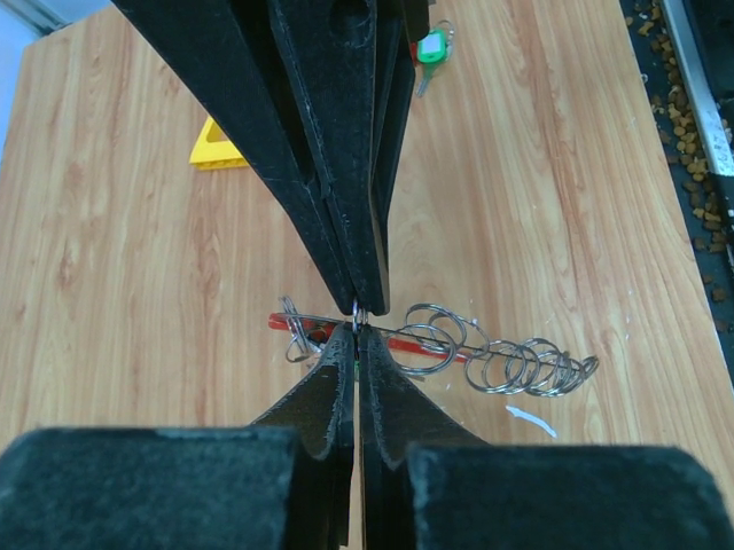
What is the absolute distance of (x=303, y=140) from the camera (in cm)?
11.1

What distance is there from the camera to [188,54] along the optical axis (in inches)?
3.72

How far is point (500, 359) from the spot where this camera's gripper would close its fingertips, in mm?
203

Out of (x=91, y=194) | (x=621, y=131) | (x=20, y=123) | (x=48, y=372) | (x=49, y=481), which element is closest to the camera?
(x=49, y=481)

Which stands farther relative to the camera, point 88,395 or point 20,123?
point 20,123

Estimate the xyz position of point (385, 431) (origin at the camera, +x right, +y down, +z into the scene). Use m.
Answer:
(0.003, 0.024, 0.076)

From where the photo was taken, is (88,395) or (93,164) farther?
(93,164)

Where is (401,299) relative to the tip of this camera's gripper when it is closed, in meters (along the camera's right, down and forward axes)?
(0.028, -0.001, 0.216)

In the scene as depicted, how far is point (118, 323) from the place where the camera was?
0.467m

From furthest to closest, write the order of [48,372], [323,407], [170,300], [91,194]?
[91,194] > [48,372] > [170,300] > [323,407]

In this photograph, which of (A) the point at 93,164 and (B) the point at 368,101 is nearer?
(B) the point at 368,101

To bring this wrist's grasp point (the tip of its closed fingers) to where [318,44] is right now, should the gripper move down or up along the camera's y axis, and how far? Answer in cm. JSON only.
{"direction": "up", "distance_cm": 6.3}

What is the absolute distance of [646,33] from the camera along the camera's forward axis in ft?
1.211

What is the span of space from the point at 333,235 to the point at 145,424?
1.229 ft

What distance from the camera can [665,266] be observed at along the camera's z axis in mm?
305

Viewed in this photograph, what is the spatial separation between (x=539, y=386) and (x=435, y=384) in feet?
0.222

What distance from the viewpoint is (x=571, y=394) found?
1.000 ft

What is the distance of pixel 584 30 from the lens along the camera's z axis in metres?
0.371

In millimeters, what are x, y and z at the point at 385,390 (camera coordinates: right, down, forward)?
(4, 22, 96)

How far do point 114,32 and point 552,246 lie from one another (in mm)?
591

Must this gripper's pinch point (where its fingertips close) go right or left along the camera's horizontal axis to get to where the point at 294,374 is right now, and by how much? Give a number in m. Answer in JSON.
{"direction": "left", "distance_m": 0.054}

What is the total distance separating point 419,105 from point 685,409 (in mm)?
286

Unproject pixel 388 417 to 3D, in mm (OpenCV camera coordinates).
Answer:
(4, 24, 83)

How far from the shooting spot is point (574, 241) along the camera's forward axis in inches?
13.00

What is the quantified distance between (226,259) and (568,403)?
298 mm

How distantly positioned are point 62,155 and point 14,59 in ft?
0.734

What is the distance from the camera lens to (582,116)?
1.159 feet
